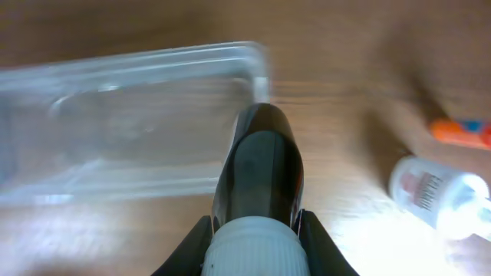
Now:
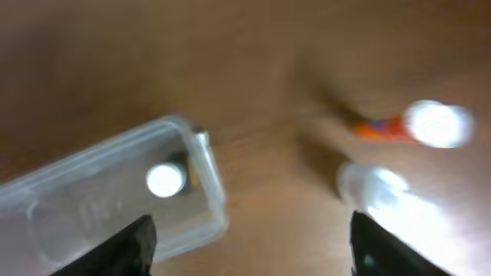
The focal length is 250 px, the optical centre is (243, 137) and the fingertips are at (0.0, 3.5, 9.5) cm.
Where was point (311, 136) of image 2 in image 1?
[379, 117]
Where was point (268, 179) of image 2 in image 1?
[319, 148]
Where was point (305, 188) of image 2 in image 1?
[354, 172]
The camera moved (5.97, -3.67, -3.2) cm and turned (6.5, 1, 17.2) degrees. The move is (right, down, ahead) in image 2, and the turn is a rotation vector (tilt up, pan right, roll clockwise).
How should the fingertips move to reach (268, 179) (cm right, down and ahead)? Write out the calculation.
Match in image 1: (319, 148)
Lens distortion: small
With the camera's turn undone = (319, 148) rotated by (-6.5, -1, -17.2) degrees = (319, 154)
Parallax in x = 319 - 268 = 51 px
Pixels from centre = 319 - 243 = 76 px
Depth = (focal length * move right - pixels from centre * move ahead) / parallax = (250 * 5.97 - 76 * (-3.2)) / 51 = (1492.5 - (-243.2)) / 51 = 1735.7 / 51 = 34.0 cm
Right of the camera = (x - centre x) * depth / focal length = (268 - 243) * 34.0 / 250 = 3.4 cm
Down from the camera = (y - centre y) * depth / focal length = (179 - 137) * 34.0 / 250 = 5.7 cm
Offset = (right, down, depth) - fingertips = (3.4, 5.7, 34.0) - (0.0, 3.5, 9.5) = (3.4, 2.2, 24.5) cm
Between the fingers? no
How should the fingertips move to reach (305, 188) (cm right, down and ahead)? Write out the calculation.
Match in image 1: (354, 172)
Lens distortion: small
With the camera's turn undone = (354, 172) rotated by (-6.5, -1, -17.2) degrees = (360, 166)
Parallax in x = 360 - 305 = 55 px
Pixels from centre = 360 - 243 = 117 px
Depth = (focal length * move right - pixels from centre * move ahead) / parallax = (250 * 5.97 - 117 * (-3.2)) / 55 = (1492.5 - (-374.4)) / 55 = 1866.9 / 55 = 33.9 cm
Right of the camera ~ 8.5 cm
Down from the camera ~ 7.1 cm
Offset = (right, down, depth) - fingertips = (8.5, 7.1, 33.9) - (0.0, 3.5, 9.5) = (8.5, 3.6, 24.4) cm
Between the fingers? no
